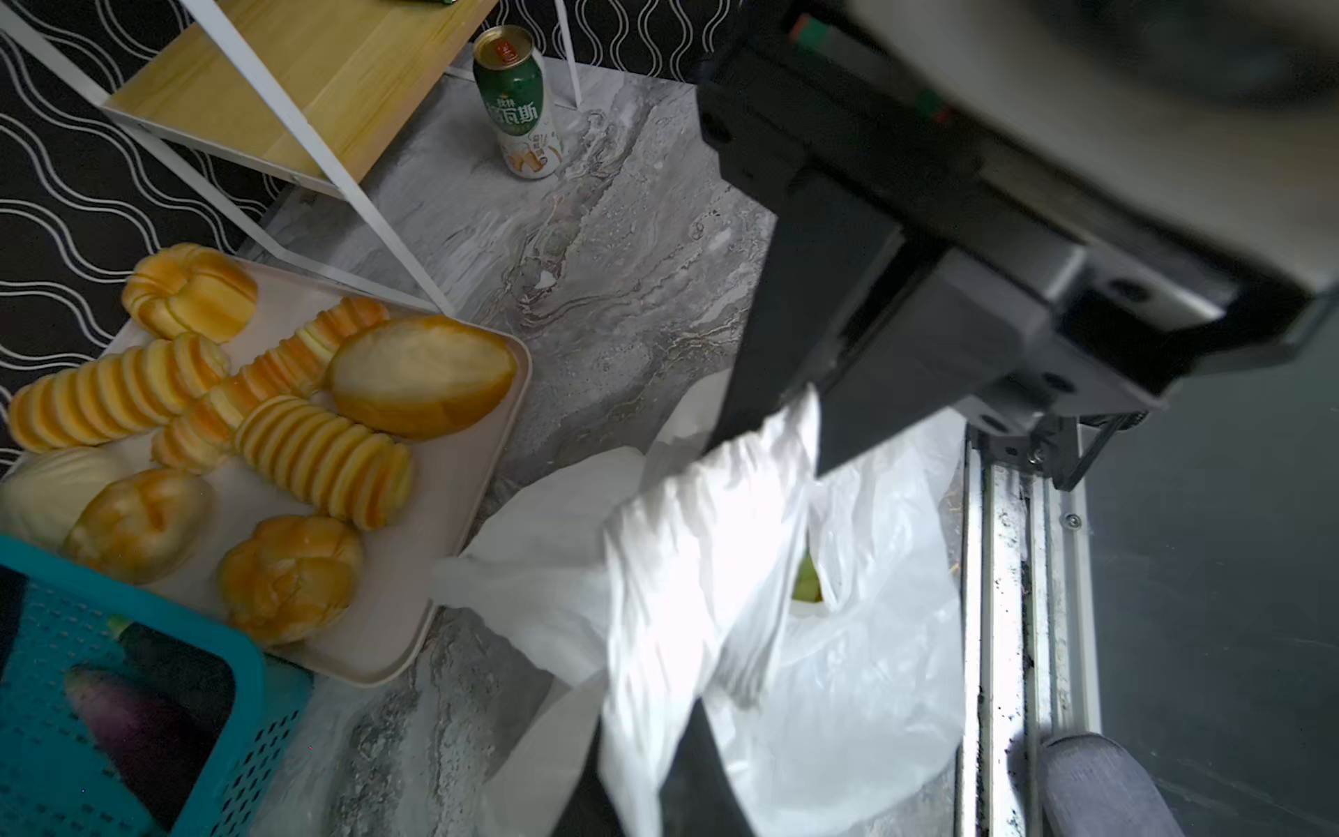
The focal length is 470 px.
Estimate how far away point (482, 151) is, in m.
0.522
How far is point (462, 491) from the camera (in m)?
0.380
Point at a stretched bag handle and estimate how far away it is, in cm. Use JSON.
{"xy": [694, 551], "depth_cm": 7.4}
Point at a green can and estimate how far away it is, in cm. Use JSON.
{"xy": [515, 102], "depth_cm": 42.3}
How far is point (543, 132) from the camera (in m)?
0.459
